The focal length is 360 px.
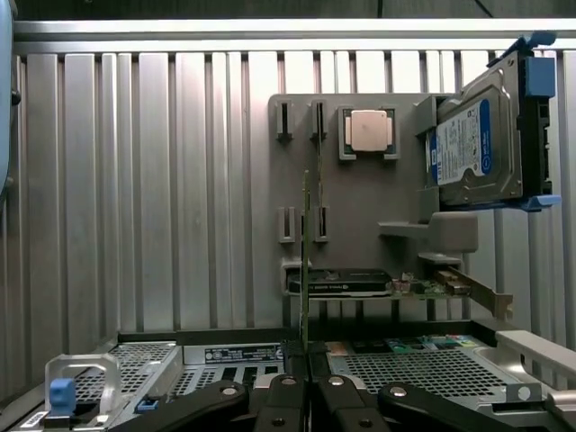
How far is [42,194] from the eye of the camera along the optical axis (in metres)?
0.378

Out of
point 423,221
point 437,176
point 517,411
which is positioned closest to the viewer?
point 517,411

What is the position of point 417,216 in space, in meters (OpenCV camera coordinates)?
(0.142, -0.004, 0.386)

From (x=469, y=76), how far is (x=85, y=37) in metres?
0.427

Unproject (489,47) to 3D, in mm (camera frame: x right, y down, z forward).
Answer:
(229, -196, 398)

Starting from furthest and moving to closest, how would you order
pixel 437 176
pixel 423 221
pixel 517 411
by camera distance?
pixel 423 221 → pixel 437 176 → pixel 517 411

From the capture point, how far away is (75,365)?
243 millimetres

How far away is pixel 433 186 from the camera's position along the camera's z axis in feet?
1.197

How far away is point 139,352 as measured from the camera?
1.139 ft

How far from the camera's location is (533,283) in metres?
0.396

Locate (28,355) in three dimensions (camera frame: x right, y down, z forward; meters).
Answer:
(-0.274, 0.143, 0.371)

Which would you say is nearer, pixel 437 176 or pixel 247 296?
pixel 437 176

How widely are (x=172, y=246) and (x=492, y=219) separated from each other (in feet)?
1.166

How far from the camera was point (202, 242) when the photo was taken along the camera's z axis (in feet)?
1.254

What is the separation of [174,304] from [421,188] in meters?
0.296

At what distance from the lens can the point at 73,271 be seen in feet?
1.239

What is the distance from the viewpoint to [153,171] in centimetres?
38.2

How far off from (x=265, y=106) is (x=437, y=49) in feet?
0.676

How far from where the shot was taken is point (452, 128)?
32.3 cm

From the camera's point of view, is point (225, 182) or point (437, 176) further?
point (225, 182)

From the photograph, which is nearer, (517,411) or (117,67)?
(517,411)

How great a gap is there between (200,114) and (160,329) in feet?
0.775

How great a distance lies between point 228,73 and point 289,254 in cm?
20.9
